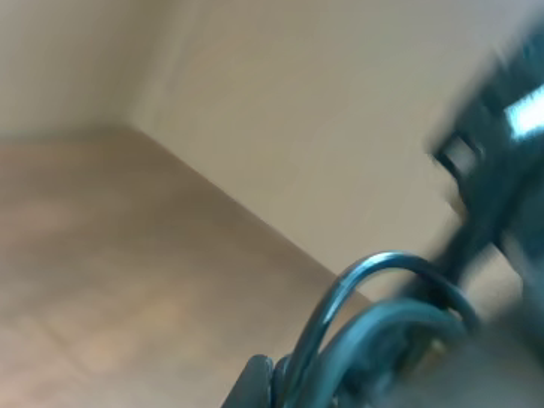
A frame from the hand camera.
The z-distance from the camera to pixel [528, 63] is 160 mm.
Relative to pixel [177, 375], pixel [410, 75] is further back by 242 mm.
Between pixel [157, 338] and pixel [271, 215], the nearer to the camera turns out to be pixel [157, 338].
A straight line from pixel [271, 215] to pixel [157, 338] would be 412 mm long.
A string stretched from pixel [528, 63] to pixel [410, 75] would measure 651 mm.
